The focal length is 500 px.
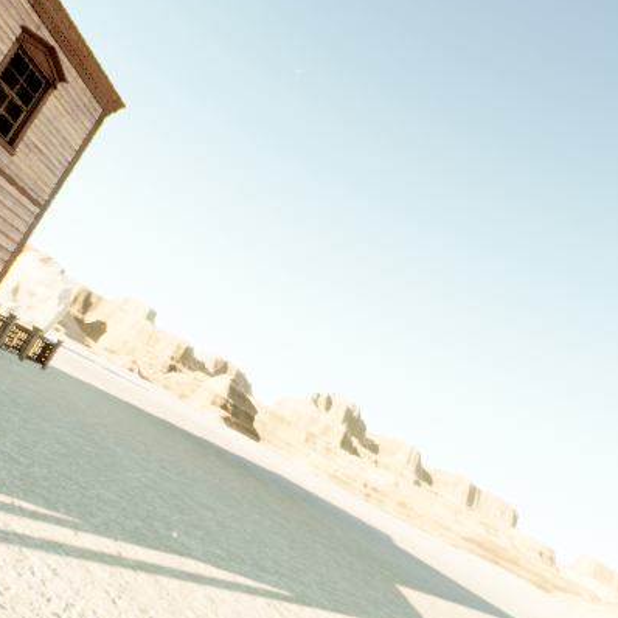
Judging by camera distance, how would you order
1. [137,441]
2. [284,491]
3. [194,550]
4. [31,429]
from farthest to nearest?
[284,491] > [137,441] > [31,429] > [194,550]

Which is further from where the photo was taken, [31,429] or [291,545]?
[291,545]

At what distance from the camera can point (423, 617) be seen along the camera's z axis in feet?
23.9

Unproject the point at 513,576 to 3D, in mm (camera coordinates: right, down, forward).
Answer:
(32588, 43244, 76044)

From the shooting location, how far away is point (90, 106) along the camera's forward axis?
12665mm

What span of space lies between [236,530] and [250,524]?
1.06m

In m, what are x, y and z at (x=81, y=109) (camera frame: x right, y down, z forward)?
(-5.50, -4.65, 12.44)

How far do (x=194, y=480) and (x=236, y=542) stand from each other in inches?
130

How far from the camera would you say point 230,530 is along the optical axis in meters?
6.21

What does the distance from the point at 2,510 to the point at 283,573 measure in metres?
3.39

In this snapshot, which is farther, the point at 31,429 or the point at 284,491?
the point at 284,491

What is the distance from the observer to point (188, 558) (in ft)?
13.7

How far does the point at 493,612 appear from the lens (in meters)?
13.6

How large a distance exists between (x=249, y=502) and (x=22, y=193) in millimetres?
8727

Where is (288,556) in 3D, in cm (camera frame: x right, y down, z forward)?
(-30, 347, 646)

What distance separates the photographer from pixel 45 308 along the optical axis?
149 ft

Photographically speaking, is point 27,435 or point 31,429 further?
point 31,429

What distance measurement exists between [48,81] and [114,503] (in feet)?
33.8

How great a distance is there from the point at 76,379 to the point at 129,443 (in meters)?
9.62

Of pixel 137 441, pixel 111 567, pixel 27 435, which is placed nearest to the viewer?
pixel 111 567

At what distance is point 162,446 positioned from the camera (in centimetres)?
1122

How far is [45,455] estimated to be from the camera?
16.6 ft

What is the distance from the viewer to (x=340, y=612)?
16.6 ft
